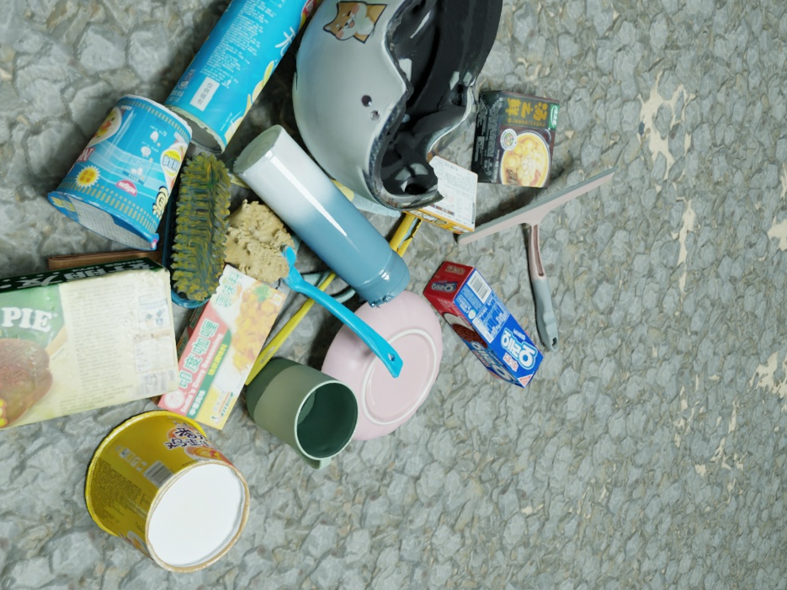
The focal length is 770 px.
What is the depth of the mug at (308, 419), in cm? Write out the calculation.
Opposite edges: (258, 373), (349, 441)
Physical size parallel to the image plane ≈ 12.1 cm
Apparent size = sqrt((349 - 258)^2 + (441 - 373)^2) = 114 px
Depth = focal length * physical size / apparent size = 770 * 12.1 / 114 = 81.7 cm
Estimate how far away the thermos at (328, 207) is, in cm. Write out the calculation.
Opposite edges: (250, 142), (400, 293)
Physical size parallel to the image plane ≈ 21.6 cm
Apparent size = sqrt((400 - 250)^2 + (293 - 142)^2) = 213 px
Depth = focal length * physical size / apparent size = 770 * 21.6 / 213 = 78.1 cm
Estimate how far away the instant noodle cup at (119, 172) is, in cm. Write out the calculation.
Opposite edges: (160, 104), (96, 233)
Physical size parallel to the image plane ≈ 12.5 cm
Apparent size = sqrt((160 - 96)^2 + (233 - 104)^2) = 144 px
Depth = focal length * physical size / apparent size = 770 * 12.5 / 144 = 66.8 cm
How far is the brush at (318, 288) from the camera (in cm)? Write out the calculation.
Opposite edges: (248, 211), (248, 384)
Physical size parallel to the image plane ≈ 17.6 cm
Apparent size = 384 - 211 = 173 px
Depth = focal length * physical size / apparent size = 770 * 17.6 / 173 = 78.3 cm
